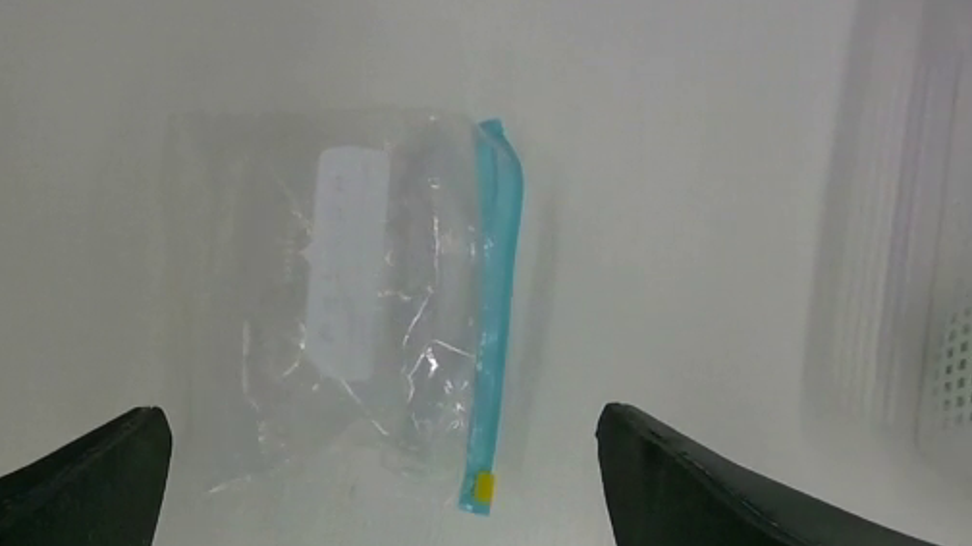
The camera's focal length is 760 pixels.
(1) Checking alignment with the light blue zip strip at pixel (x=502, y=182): does the arm go left or right?
Solution: right
(2) Robot self-check: advance 600 millimeters in gripper direction; still short of the light blue zip strip? Write 1 for yes and 0 for no.
Solution: 0
